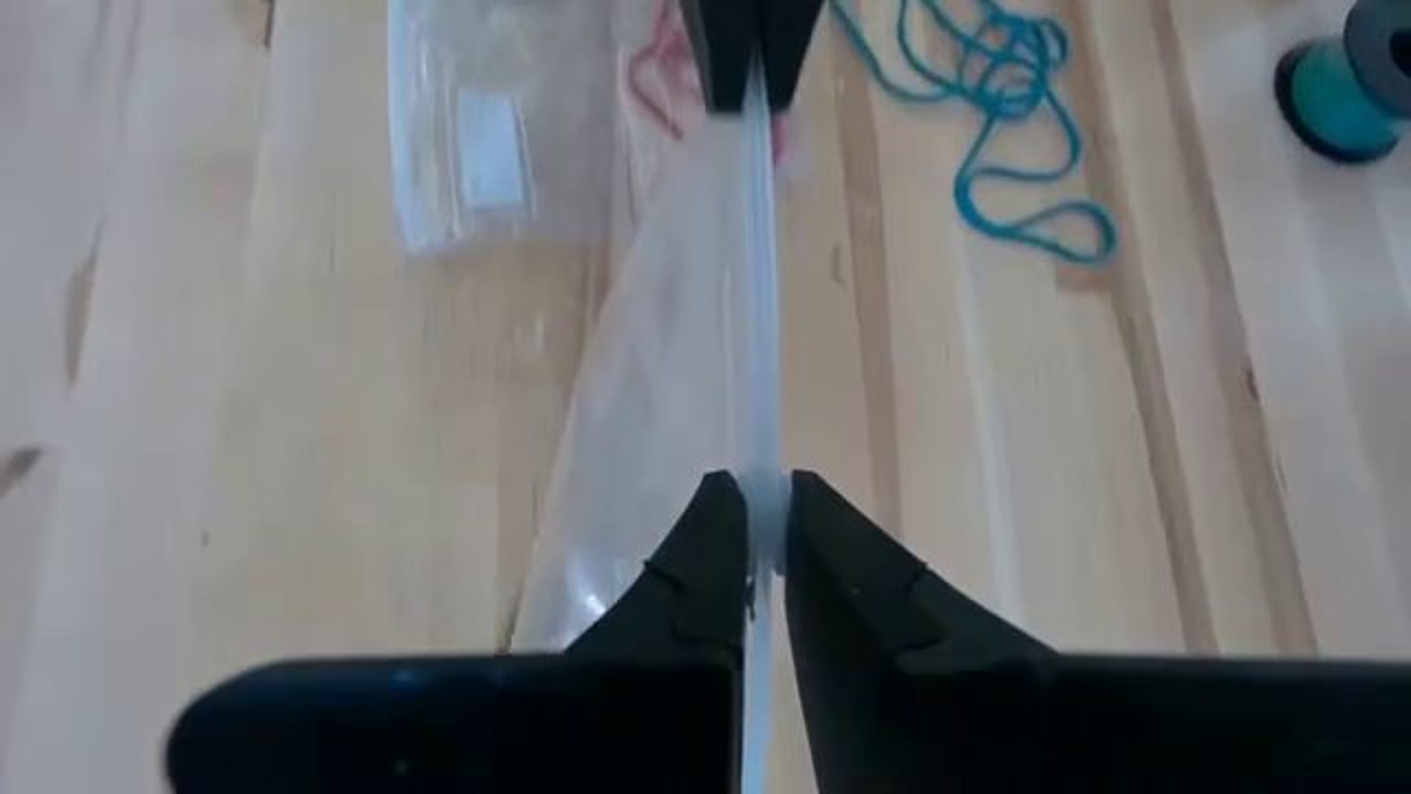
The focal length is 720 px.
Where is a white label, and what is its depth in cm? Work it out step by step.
Pixel: (488, 113)
Edge pixels: (459, 152), (518, 148)
Size in the image = √((518 - 459)² + (152 - 148)²) = 59 px
Actual size ≈ 2.1 cm
Depth = focal length · actual size / size in the image = 720 · 2.1 / 59 = 25.6 cm
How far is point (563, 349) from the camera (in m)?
0.253
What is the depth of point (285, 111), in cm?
25.6
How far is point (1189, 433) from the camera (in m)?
0.288
